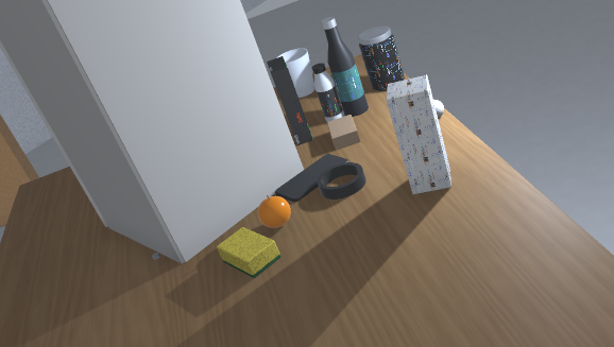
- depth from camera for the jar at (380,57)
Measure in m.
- Depth: 1.62 m.
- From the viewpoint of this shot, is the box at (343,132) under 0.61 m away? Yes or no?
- no
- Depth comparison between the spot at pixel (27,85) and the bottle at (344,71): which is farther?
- The bottle at (344,71), I'd say.
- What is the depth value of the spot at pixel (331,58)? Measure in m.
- That's 1.54 m.
